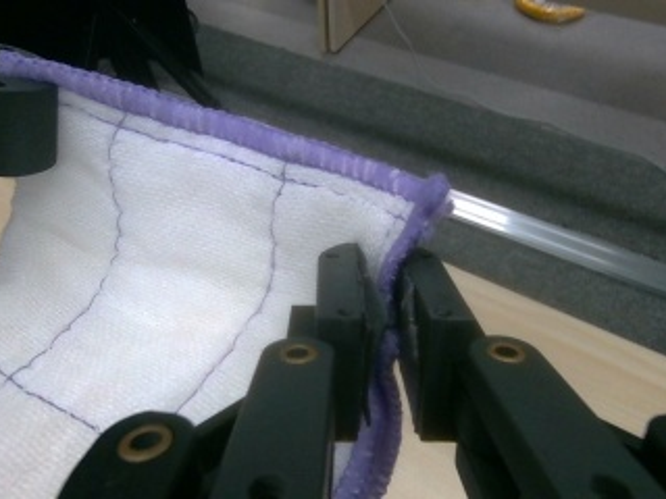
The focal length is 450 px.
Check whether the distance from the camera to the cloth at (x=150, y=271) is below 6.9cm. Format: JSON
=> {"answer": false}
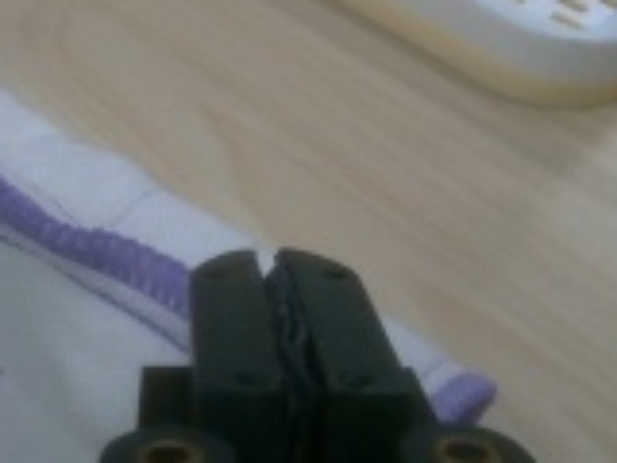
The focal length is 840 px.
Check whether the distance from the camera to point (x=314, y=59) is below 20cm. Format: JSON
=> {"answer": false}
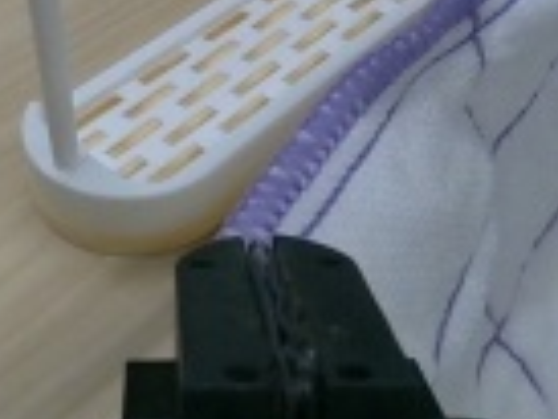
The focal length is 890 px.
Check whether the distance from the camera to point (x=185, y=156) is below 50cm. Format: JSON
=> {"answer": true}
